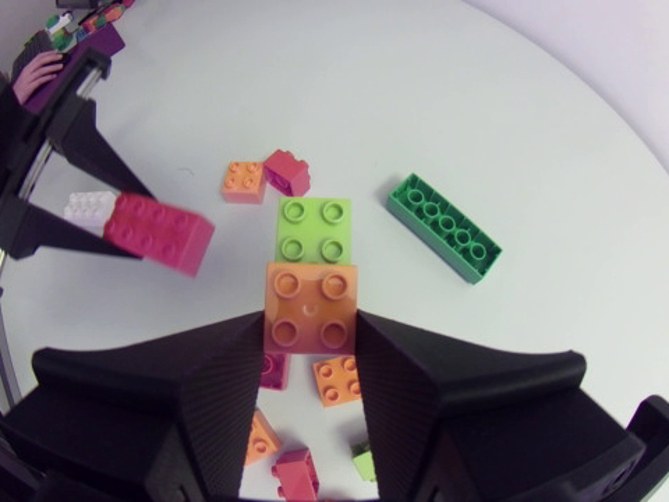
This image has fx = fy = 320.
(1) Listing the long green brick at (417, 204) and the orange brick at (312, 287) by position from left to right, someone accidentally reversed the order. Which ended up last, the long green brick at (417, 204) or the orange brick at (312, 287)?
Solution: the orange brick
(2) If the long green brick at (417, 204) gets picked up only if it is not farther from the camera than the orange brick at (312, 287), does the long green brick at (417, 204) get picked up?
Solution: no
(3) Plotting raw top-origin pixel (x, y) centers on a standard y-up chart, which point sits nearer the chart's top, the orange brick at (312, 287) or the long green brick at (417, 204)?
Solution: the orange brick
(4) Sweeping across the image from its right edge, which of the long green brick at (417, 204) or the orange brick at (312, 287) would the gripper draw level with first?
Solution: the long green brick
